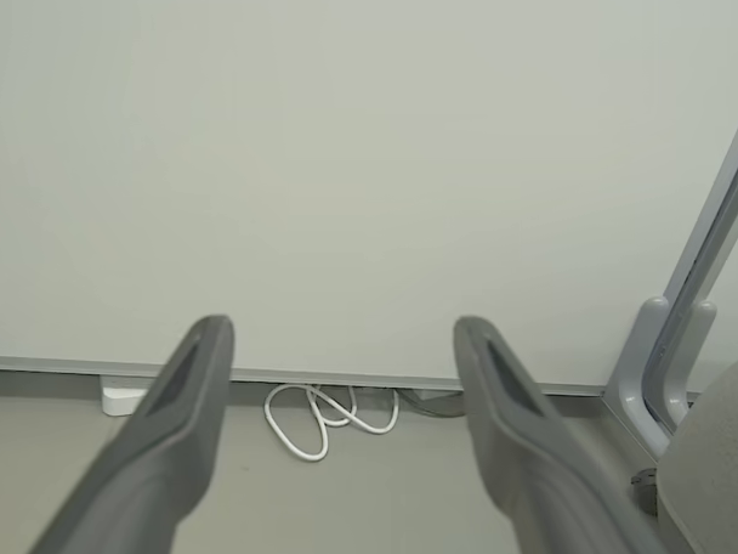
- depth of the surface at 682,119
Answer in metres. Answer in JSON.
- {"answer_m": 0.721}
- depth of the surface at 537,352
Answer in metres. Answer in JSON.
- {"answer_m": 0.858}
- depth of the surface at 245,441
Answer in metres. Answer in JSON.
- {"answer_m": 0.790}
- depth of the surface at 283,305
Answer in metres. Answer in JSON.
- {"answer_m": 0.763}
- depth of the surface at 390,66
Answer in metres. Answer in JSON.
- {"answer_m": 0.643}
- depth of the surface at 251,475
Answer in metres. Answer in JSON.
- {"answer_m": 0.737}
